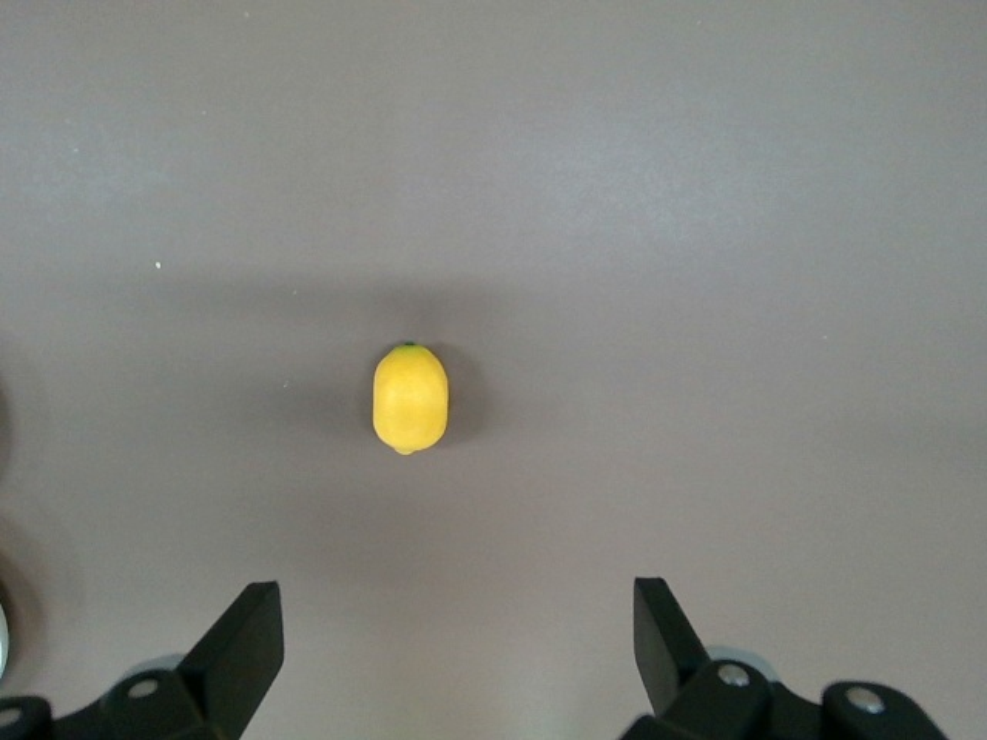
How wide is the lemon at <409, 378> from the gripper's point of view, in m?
0.057 m

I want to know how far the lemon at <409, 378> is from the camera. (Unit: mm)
453 mm

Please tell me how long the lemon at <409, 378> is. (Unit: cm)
8.7 cm

